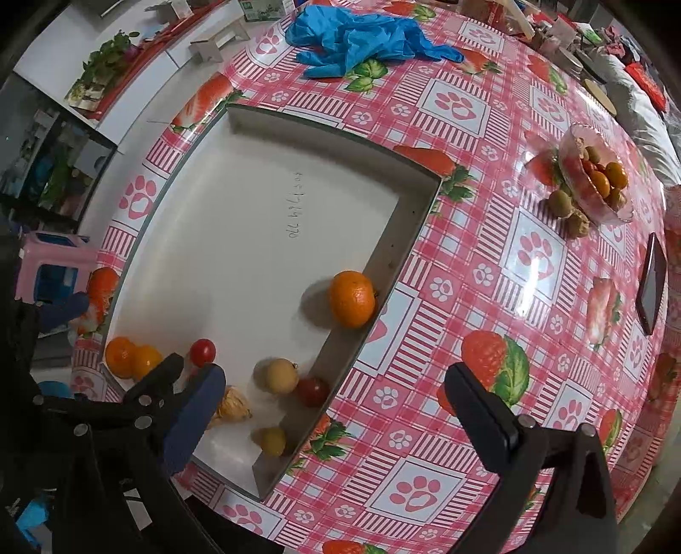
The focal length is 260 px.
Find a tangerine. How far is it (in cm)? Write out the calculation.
Position in the image: (351, 291)
Edges: (347, 270), (356, 327)
Size in the image = sqrt((356 - 347)**2 + (327 - 270)**2) = 58 px
Physical size ~ 3.8 cm
Depth = focal length * physical size / size in the image = 260 * 3.8 / 58 = 17.0 cm
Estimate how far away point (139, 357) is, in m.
0.183
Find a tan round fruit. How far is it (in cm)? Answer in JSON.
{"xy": [282, 376], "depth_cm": 17.4}
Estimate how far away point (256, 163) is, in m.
0.217
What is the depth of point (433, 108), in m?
0.212
